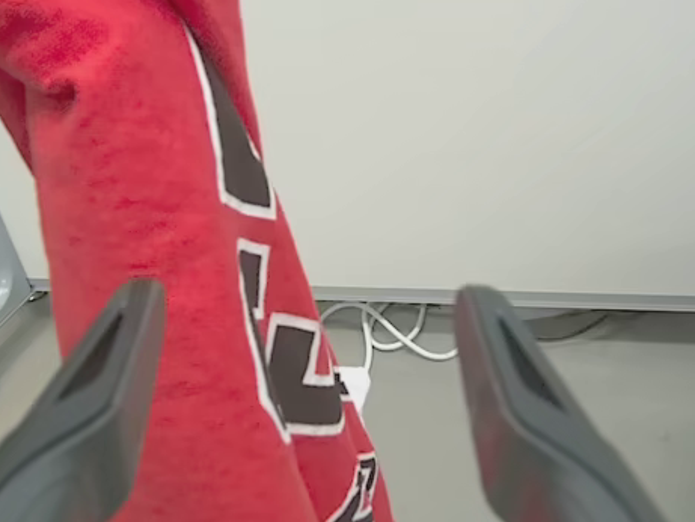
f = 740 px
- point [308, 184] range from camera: 81.2 centimeters.
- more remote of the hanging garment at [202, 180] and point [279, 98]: Point [279, 98].
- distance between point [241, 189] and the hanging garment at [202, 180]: 1.3 centimeters.
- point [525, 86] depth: 70.2 centimeters.
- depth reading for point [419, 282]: 85.2 centimeters.
